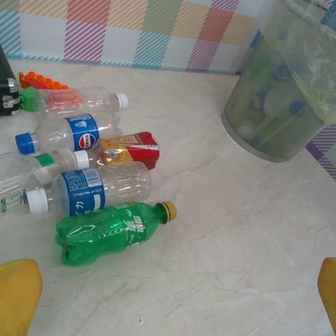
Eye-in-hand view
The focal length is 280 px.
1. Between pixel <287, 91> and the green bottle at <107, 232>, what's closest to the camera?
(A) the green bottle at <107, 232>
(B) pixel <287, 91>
A
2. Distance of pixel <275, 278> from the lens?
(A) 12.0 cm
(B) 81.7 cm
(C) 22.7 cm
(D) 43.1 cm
D
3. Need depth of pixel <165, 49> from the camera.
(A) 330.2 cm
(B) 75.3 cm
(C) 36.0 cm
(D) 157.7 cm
B
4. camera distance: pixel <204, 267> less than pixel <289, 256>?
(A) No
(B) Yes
B
